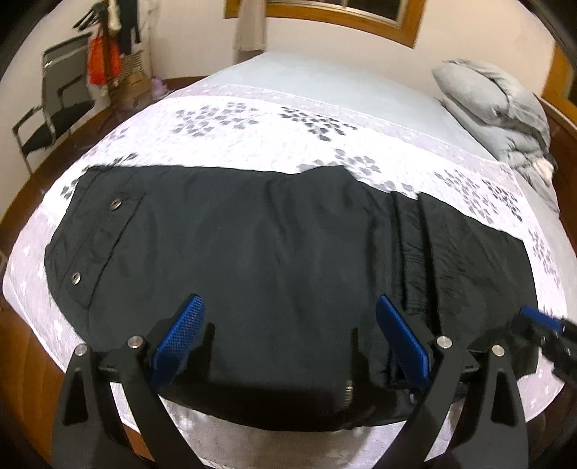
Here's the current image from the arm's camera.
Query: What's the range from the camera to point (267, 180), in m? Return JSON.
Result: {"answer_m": 0.224}
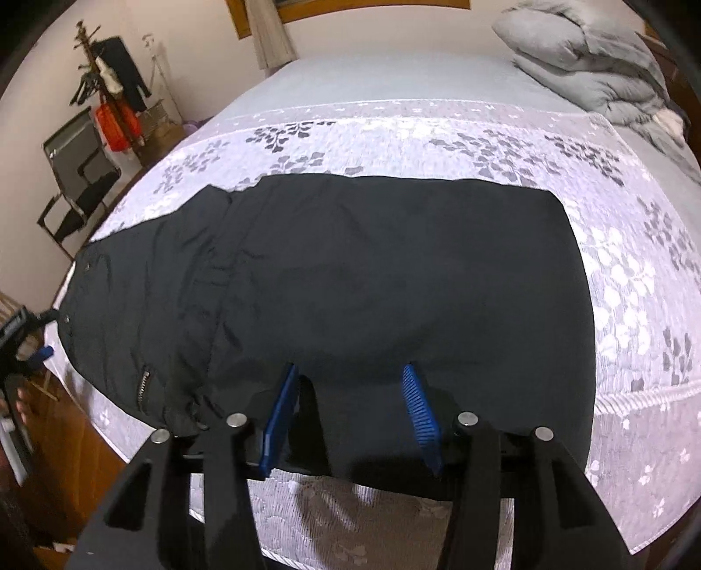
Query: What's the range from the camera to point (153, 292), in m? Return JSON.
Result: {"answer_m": 0.210}
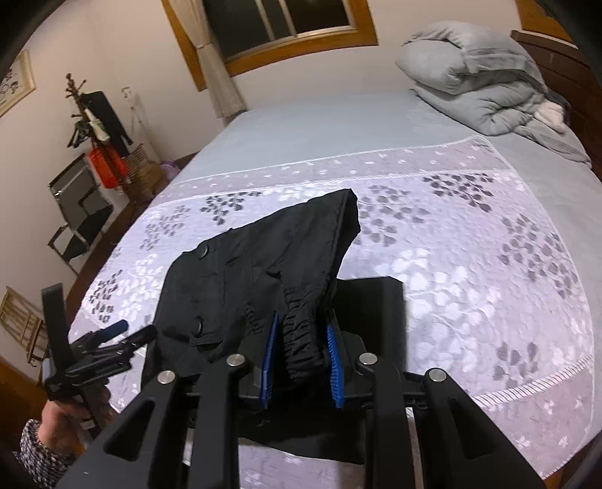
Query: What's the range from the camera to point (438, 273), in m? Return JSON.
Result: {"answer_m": 0.298}
